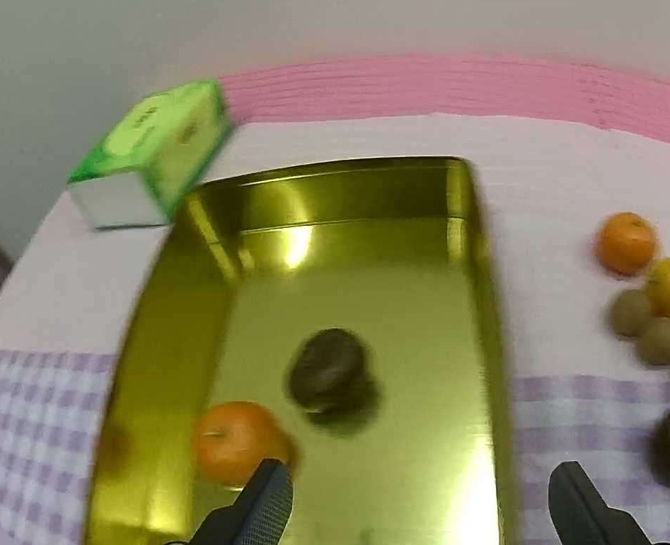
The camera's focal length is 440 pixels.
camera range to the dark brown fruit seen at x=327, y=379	7 inches.
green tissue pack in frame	YES.
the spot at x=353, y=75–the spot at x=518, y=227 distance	11 inches.
